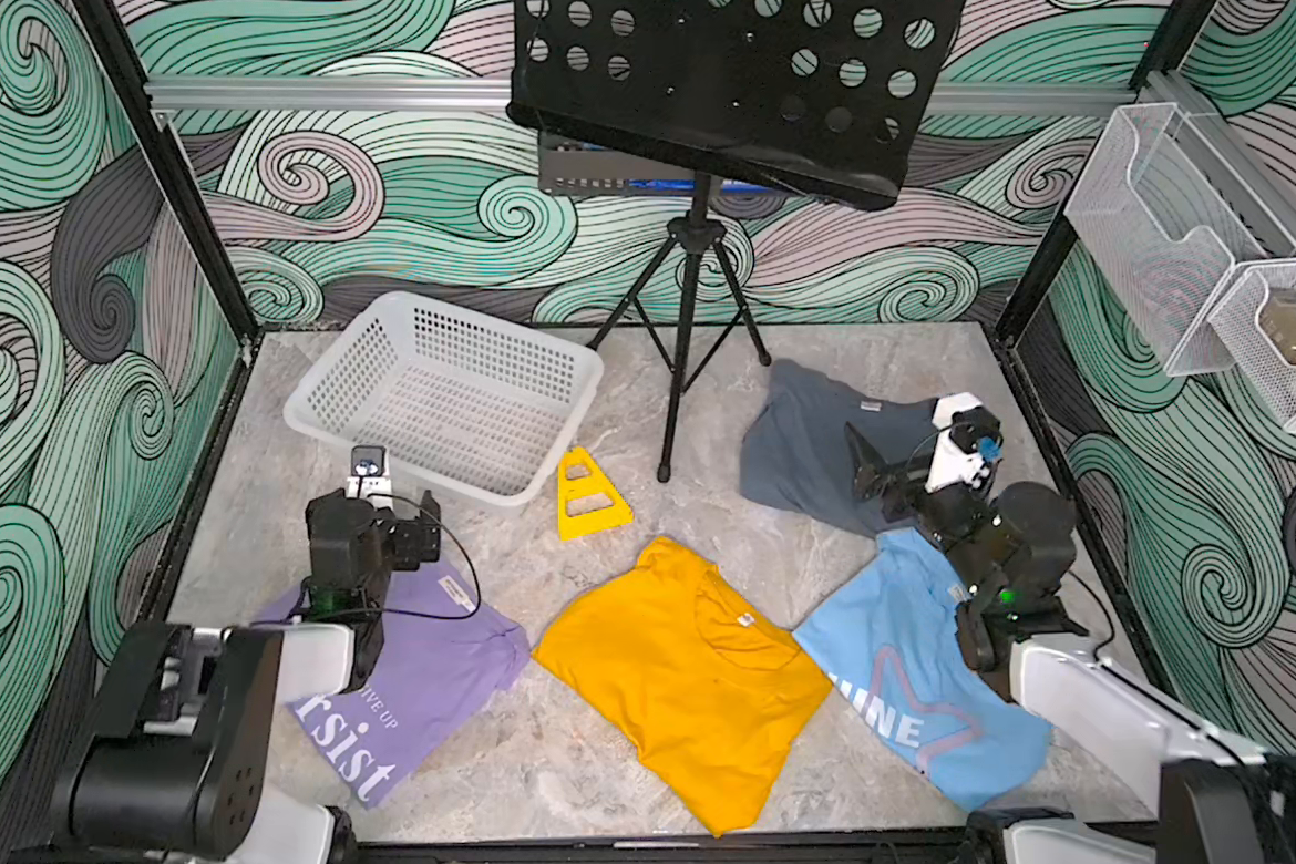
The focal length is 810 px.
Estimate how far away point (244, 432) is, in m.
1.105
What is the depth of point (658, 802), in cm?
80.9
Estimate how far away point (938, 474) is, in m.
0.722
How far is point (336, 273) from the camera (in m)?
1.197
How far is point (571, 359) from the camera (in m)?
1.076
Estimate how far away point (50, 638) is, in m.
0.833
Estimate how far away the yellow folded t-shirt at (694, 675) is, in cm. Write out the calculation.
Edge pixels: (602, 583), (786, 767)
Actual span ≈ 27.5 cm
Apparent span = √((786 - 602)² + (767 - 583)²) = 260 px
Depth = focal length × actual span / apparent span = 810 × 27.5 / 260 = 85.7 cm
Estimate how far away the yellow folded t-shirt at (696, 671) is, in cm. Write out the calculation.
Edge pixels: (626, 741), (766, 601)
Actual span ≈ 23.0 cm
Apparent span = √((766 - 626)² + (741 - 601)²) = 198 px
Depth = focal length × actual span / apparent span = 810 × 23.0 / 198 = 94.1 cm
